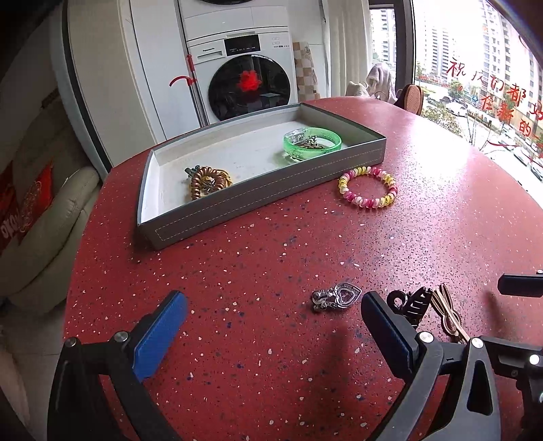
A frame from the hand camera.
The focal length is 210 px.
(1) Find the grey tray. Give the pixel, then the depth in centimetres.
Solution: x=270, y=197, 20.2 cm
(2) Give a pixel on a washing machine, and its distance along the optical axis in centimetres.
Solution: x=249, y=85, 100.0 cm
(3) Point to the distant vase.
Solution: can't see any distant vase
